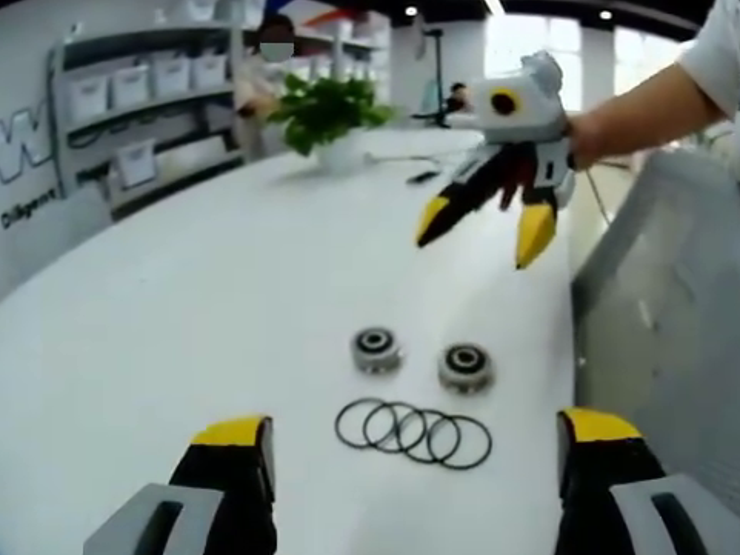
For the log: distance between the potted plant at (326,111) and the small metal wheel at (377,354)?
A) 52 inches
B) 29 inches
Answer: B
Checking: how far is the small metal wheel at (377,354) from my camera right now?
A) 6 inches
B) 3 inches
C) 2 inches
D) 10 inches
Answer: D
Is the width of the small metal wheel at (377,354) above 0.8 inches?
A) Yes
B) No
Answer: A
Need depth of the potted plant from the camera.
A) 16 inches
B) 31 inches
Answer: B
